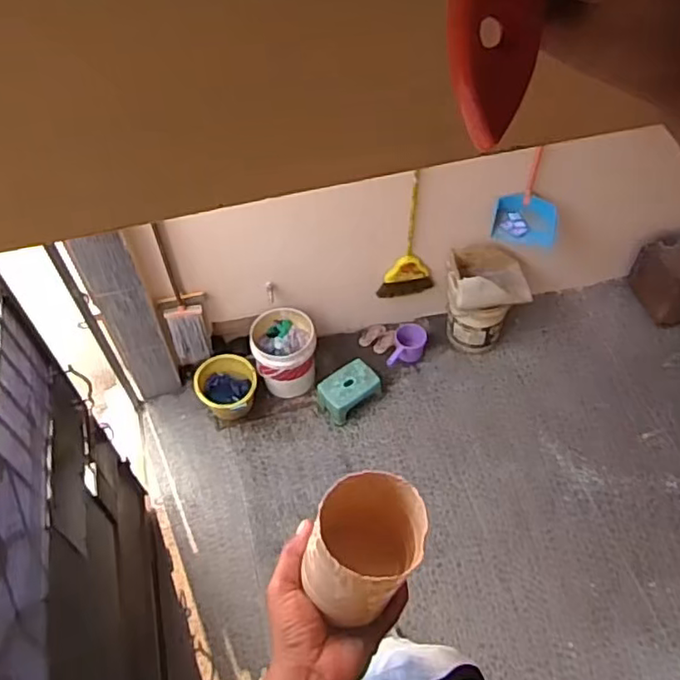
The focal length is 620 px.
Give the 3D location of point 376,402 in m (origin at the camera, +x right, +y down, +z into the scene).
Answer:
(0.176, 0.299, 2.965)

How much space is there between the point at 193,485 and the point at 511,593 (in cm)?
138.9

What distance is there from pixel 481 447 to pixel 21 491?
6.261 ft

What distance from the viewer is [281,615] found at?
0.514m

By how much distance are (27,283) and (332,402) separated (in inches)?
54.37

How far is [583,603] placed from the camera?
237.7 centimetres

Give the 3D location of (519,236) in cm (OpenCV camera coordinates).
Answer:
(78.4, -45.1, 270.8)

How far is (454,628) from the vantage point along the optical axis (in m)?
2.326

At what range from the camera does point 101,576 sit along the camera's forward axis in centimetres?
185.3

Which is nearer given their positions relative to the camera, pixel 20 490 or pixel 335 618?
pixel 335 618

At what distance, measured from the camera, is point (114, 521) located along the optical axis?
212.7cm

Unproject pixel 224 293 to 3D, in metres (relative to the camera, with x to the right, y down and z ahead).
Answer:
(-0.535, -0.217, 2.867)

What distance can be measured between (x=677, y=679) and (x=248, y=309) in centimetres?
222.4

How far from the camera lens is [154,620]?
2.272m

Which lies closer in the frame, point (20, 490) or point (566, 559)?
point (20, 490)

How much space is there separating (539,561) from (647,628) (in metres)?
0.432

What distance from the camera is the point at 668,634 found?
7.519 ft

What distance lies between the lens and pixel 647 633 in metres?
2.308

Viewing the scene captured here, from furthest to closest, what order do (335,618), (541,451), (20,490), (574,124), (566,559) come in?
1. (541,451)
2. (566,559)
3. (20,490)
4. (335,618)
5. (574,124)

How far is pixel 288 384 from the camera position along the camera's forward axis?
2931 mm

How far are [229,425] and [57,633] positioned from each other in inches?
57.36

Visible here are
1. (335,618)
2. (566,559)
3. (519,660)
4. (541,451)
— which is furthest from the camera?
(541,451)

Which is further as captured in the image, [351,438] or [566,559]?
[351,438]
